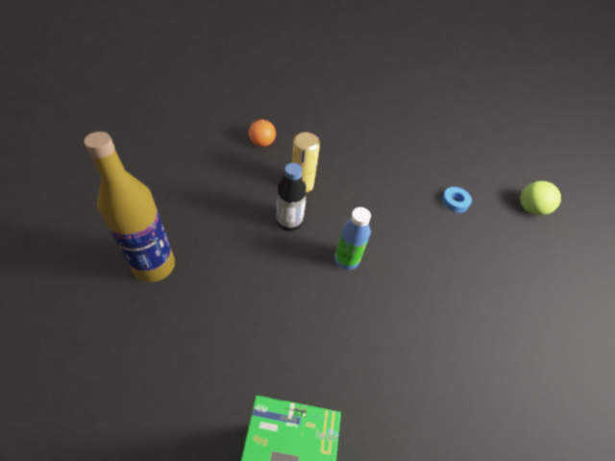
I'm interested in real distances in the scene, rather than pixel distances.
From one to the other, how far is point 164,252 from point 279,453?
396mm

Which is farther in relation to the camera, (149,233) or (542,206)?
(542,206)

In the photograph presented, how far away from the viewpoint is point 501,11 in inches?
61.54

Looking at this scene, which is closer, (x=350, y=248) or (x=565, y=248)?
(x=350, y=248)

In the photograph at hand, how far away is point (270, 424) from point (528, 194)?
754 mm

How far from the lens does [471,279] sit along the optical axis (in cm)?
76.0

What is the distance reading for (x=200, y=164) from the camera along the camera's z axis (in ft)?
2.891

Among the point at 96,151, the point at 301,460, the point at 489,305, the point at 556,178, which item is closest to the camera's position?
the point at 301,460

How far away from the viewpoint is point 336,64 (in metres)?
1.197

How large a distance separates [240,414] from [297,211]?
1.210 ft

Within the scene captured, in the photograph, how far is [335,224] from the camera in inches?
31.98

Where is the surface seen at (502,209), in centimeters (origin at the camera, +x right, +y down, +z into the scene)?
(45.6, -4.8, 88.3)

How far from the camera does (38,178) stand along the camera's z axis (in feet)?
2.669

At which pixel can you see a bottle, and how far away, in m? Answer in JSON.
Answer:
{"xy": [291, 199], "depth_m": 0.708}

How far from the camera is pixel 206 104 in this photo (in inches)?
40.07

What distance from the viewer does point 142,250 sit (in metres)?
0.612

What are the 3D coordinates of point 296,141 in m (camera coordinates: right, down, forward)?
(-0.022, -0.179, 0.758)

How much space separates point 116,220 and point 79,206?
30.8 cm
